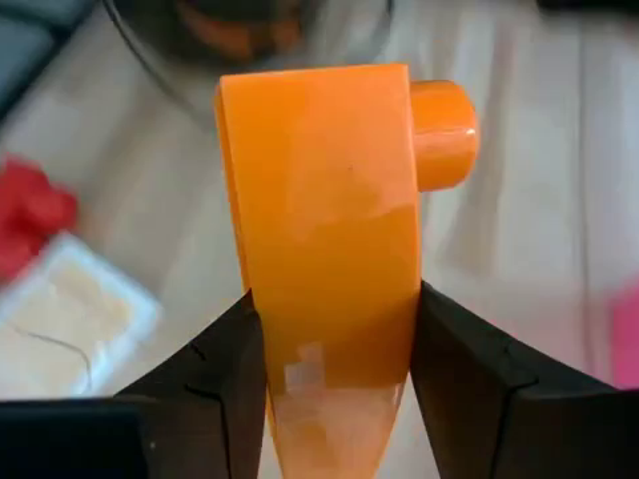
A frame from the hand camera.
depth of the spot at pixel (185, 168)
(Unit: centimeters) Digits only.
26
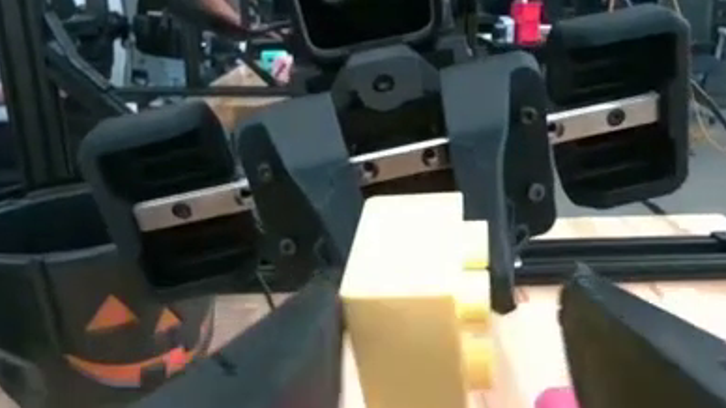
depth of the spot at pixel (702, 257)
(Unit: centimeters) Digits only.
61
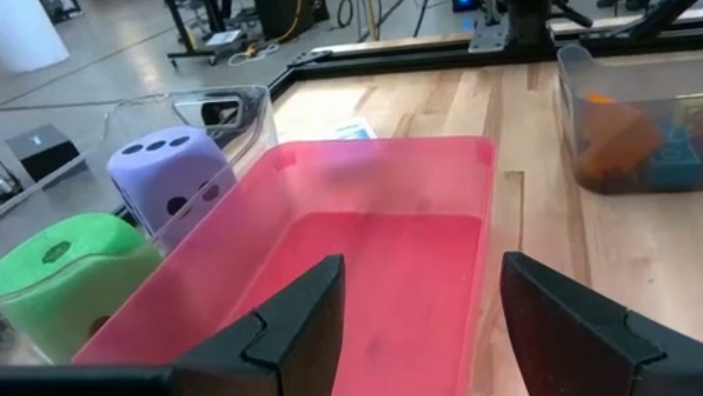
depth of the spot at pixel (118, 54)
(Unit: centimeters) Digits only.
530
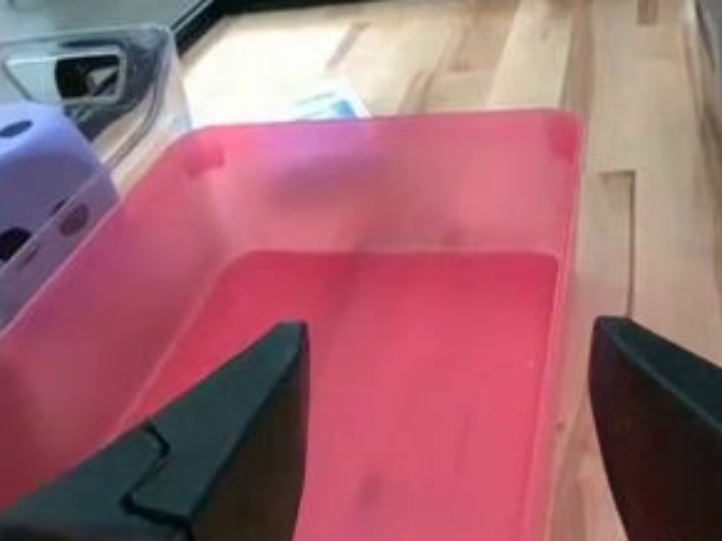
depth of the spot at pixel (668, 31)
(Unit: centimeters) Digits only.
51
